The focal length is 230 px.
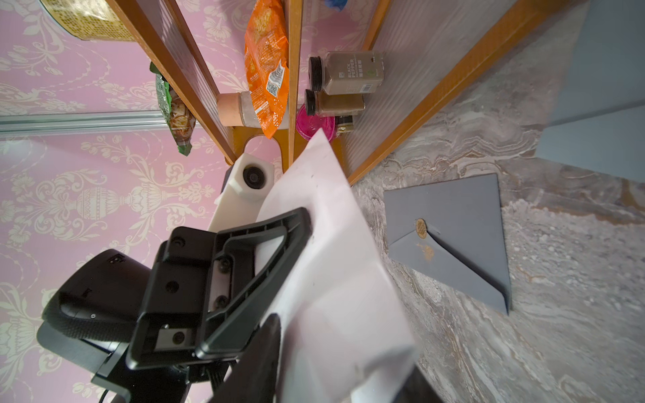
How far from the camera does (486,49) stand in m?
0.160

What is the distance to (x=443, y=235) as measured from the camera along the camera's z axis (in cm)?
25.7

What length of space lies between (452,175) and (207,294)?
24.2 centimetres

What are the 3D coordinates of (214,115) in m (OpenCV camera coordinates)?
(-0.198, -0.141, 0.412)

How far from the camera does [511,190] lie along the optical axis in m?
0.177

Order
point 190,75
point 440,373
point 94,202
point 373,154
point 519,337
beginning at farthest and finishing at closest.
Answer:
1. point 94,202
2. point 373,154
3. point 190,75
4. point 440,373
5. point 519,337

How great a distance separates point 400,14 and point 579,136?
0.254m

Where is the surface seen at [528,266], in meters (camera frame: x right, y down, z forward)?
(0.155, 0.048, 0.170)

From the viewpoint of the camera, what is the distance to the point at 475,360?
0.756ft

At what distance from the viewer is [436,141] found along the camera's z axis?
25.9 centimetres

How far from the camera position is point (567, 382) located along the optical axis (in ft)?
0.498

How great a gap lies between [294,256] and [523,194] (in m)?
0.177

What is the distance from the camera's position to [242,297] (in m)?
0.114

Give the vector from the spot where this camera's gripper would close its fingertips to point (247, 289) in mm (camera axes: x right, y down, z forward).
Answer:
(-38, -8, 18)

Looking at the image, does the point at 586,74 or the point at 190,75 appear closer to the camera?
the point at 586,74

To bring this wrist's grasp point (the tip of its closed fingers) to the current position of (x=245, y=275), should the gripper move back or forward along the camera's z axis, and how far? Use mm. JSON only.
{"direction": "forward", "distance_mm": 41}

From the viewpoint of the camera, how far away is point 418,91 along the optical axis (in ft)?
0.846

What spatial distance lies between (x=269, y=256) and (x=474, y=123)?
0.207m

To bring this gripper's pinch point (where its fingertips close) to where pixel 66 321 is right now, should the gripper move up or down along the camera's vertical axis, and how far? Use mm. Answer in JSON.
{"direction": "down", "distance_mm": 27}

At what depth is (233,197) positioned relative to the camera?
0.190m

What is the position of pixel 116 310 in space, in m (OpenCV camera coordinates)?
(-0.148, 0.075, 0.161)

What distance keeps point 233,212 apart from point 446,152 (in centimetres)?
22.3

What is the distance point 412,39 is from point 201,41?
0.395 meters

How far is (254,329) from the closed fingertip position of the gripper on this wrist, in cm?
4.5

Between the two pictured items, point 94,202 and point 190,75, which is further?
point 94,202

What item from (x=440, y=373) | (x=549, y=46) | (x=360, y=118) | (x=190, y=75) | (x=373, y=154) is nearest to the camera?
(x=549, y=46)

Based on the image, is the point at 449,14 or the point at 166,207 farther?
the point at 166,207
